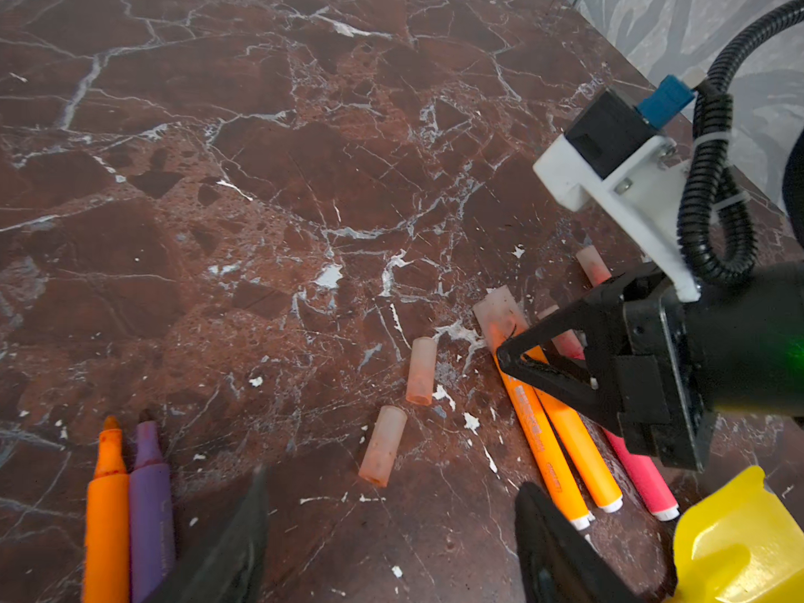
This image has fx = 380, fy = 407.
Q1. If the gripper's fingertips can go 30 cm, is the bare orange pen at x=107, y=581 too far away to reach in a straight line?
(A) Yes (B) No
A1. B

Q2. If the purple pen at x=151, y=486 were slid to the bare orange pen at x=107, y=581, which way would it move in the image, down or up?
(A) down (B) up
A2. A

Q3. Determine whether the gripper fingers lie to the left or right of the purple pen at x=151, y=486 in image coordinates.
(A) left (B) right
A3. B

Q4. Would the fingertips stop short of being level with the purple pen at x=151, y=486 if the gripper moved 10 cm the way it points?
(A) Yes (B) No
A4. B

